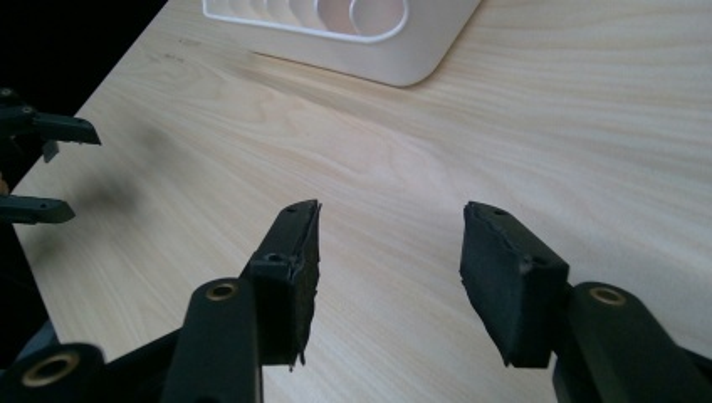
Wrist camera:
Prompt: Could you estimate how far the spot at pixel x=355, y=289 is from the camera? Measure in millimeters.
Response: 194 mm

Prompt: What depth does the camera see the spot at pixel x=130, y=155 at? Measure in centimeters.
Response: 37.1 cm

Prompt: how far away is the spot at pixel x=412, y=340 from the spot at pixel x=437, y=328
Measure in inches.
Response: 0.5 in

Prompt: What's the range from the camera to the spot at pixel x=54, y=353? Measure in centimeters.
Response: 5.5 cm

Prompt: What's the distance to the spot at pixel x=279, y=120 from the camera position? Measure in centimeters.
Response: 28.4 cm

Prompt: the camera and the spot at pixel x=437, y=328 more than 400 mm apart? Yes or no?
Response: no

